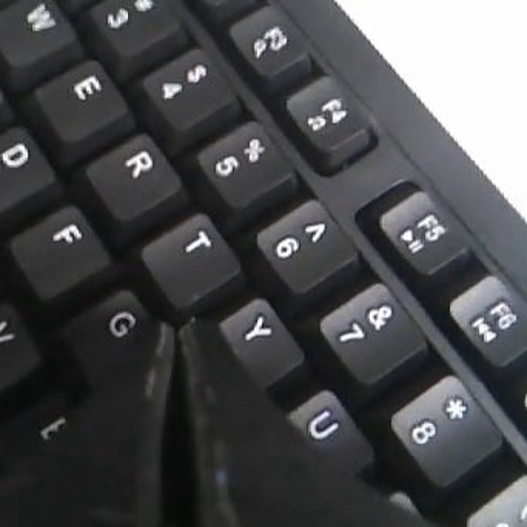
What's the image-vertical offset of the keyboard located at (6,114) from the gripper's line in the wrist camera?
Up: 0.039 metres.
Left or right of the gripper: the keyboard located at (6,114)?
Left.
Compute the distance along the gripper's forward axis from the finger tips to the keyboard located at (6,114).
0.041 metres.
